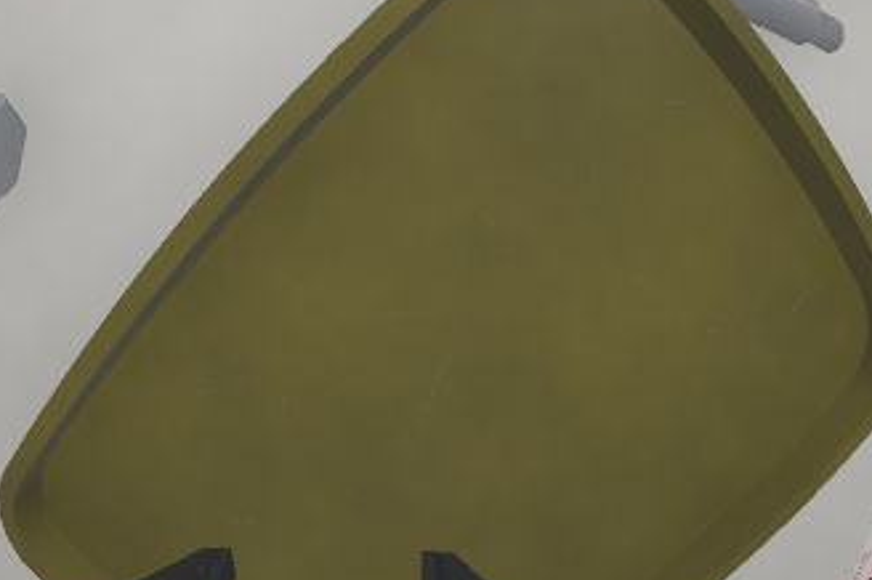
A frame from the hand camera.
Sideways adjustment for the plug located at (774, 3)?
right by 11.6 cm
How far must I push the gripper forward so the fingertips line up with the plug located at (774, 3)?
6.4 cm
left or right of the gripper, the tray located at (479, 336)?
right
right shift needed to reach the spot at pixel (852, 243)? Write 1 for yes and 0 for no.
1
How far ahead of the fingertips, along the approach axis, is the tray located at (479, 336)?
7.7 cm
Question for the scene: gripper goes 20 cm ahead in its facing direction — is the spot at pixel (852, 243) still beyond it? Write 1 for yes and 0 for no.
0
